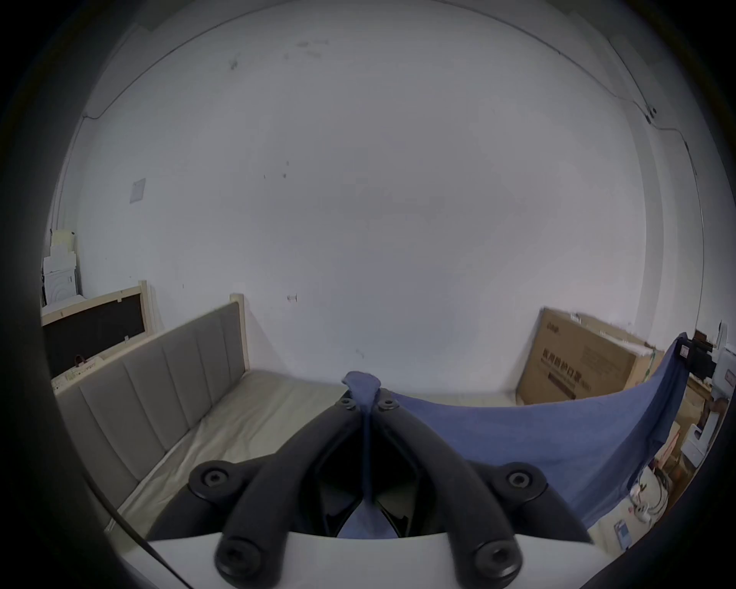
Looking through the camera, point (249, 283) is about 938 millimeters away.
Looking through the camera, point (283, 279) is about 929 millimeters away.
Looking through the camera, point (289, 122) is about 769 millimeters away.
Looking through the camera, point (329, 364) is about 1004 millimeters away.
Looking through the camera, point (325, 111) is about 754 millimeters away.
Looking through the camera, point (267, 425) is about 650 millimeters away.
